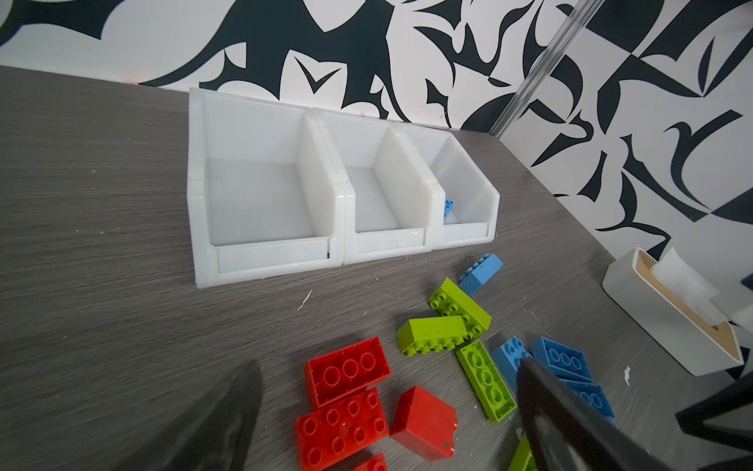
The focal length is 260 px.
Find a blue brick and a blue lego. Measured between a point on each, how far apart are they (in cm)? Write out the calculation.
Blue brick: pixel (558, 357), depth ~ 30.7 cm
Blue lego: pixel (477, 275), depth ~ 32.6 cm
Difference across the image ~ 12.3 cm
Depth difference = 32.6 - 30.7 = 1.9 cm
Total distance = sqrt(difference across the image**2 + depth difference**2) = sqrt(12.3**2 + 1.9**2) = 12.4 cm
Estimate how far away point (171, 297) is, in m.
0.214
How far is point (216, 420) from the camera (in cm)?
7.2
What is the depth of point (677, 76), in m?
0.534
